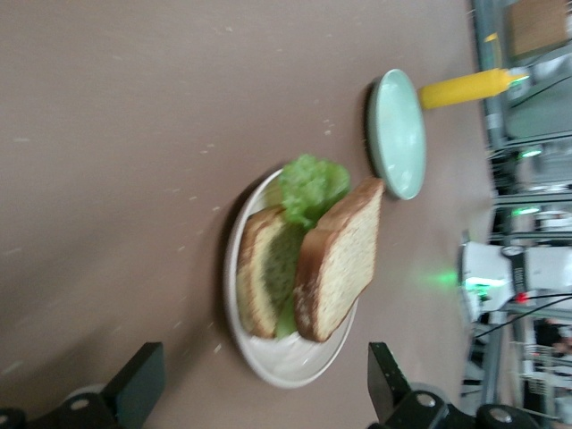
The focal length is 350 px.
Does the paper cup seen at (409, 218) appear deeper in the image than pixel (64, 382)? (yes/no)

There isn't a paper cup in this view.

whats closer to the camera pixel (338, 371) or pixel (24, 313)
Use a full sentence.

Between pixel (24, 313) and pixel (338, 371), the nearer to the camera turns out to be pixel (24, 313).

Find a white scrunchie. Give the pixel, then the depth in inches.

There isn't a white scrunchie in this view.

Pixel (405, 276) vs pixel (155, 386), which is nearer the lens? Use a full sentence.

Looking at pixel (405, 276) and pixel (155, 386), the camera sits closer to pixel (155, 386).

Give a pixel on a plate, and its distance along the optical axis in inches.

(287, 368), 12.7 in

